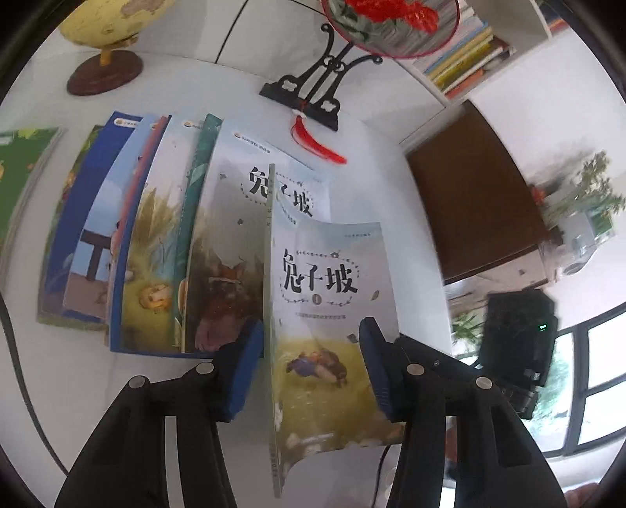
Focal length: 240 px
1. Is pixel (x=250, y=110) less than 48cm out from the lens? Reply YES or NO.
YES.
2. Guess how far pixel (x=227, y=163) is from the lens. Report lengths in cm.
19.7cm.
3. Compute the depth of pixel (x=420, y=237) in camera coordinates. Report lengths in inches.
17.1in.
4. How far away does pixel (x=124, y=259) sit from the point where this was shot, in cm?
13.1cm.
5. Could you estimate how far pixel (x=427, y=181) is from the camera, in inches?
20.0in.
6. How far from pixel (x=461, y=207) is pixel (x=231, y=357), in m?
0.511m.
